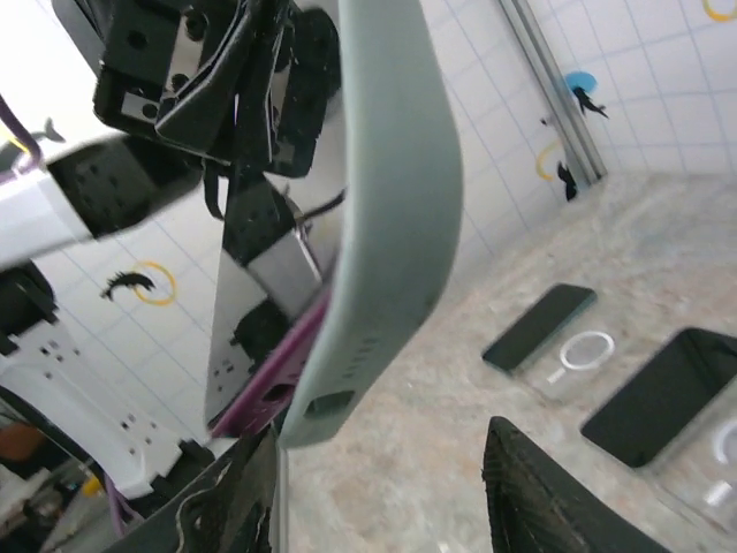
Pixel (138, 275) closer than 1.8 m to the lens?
yes
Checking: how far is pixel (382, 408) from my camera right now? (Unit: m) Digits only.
0.605
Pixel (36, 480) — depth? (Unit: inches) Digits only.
34.6
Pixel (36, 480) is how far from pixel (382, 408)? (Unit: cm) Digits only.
76.6
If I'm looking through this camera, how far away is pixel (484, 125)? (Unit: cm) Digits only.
79.2
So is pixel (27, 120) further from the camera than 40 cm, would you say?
yes
